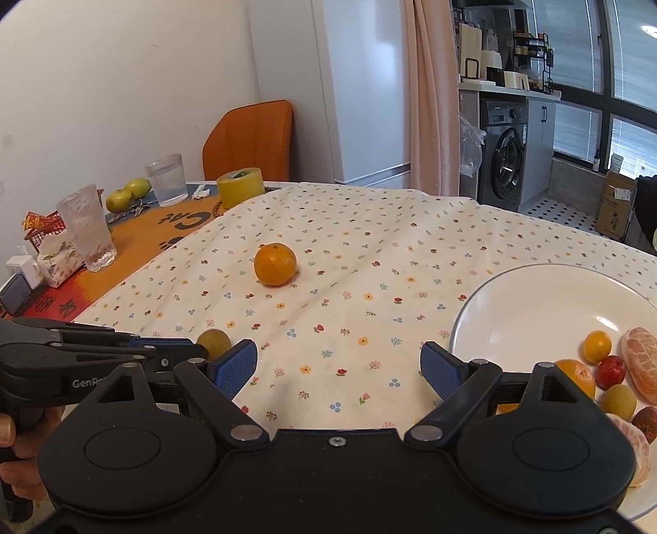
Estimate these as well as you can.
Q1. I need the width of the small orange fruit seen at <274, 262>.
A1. 0.041 m wide.

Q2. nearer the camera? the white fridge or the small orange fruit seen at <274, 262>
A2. The small orange fruit is closer to the camera.

